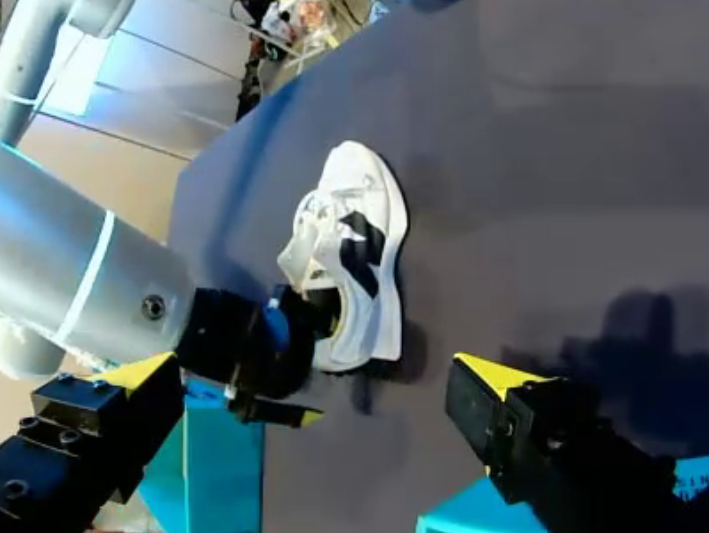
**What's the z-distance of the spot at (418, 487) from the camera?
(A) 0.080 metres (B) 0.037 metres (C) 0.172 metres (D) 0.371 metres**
(D)

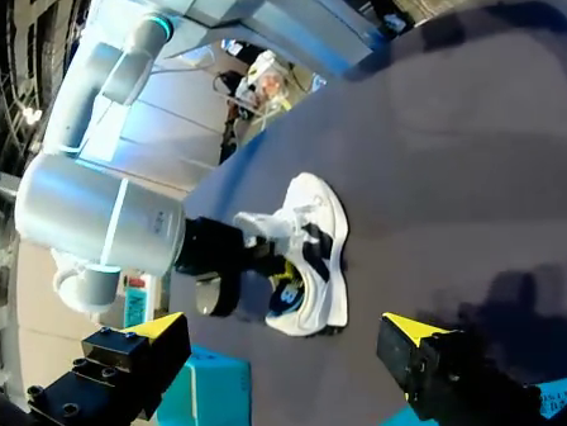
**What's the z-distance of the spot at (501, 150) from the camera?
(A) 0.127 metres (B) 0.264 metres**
(B)

